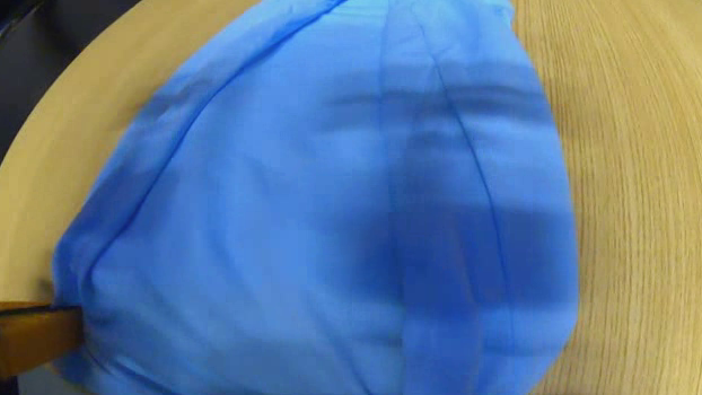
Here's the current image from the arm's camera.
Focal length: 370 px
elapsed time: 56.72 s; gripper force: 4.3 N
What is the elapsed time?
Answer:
The elapsed time is 56.72 s.
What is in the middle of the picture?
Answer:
It is a piece of blue cloth, possibly a garment.
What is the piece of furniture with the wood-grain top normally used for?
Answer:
Putting things on.
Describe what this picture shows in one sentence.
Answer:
A piece of blue fabric with folds and seams is spread on a light wood-grain surface, with an orange-brown gripper finger at the edge.
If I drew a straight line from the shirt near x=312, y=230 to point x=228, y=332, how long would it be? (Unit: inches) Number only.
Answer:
2.5
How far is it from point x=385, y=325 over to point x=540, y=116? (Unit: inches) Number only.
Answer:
5.1
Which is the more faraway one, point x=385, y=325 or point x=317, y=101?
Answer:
point x=317, y=101
